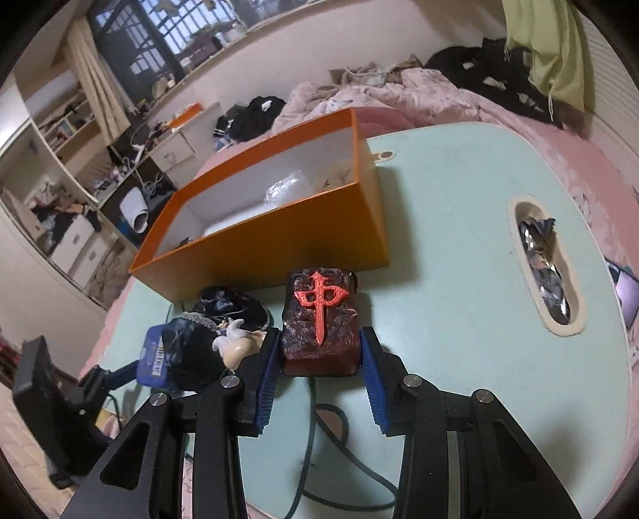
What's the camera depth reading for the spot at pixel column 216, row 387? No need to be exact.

Approximately 7 cm.

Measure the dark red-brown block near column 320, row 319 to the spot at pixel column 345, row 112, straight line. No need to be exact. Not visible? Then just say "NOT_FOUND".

Approximately 18 cm.

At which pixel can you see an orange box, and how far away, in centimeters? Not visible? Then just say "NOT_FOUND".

column 280, row 244, 15 cm

